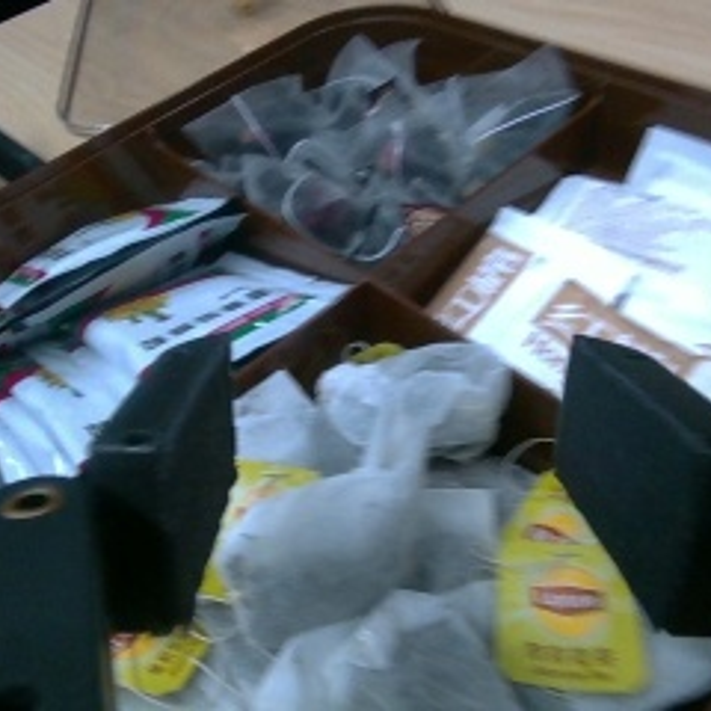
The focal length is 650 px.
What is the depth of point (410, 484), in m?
0.14
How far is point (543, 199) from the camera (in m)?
0.23
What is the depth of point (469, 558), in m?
0.15
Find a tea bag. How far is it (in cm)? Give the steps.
Location: (309, 558)
Edges: (237, 616), (422, 473)
Span in the image = √((422 - 237)² + (616 - 473)²) = 234 px
Actual span ≈ 4.8 cm
Depth = focal length · actual span / span in the image = 650 · 4.8 / 234 = 13.3 cm
